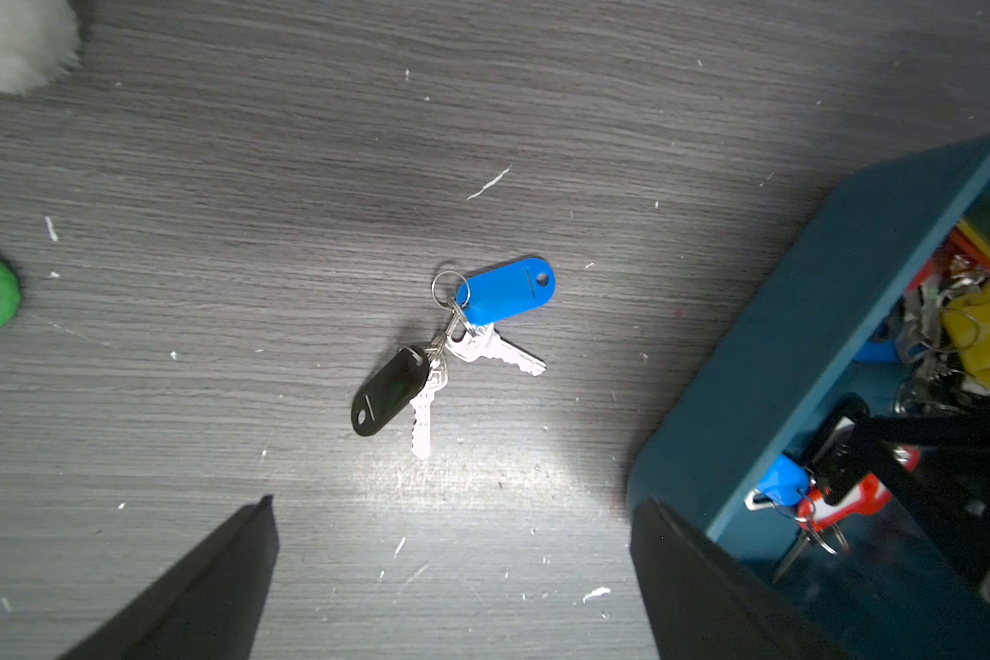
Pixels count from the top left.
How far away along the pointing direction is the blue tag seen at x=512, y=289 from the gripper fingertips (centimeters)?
10.5 centimetres

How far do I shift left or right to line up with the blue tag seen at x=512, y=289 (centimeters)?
right 3.2 centimetres

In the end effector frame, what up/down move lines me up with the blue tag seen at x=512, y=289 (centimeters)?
up 1.3 centimetres

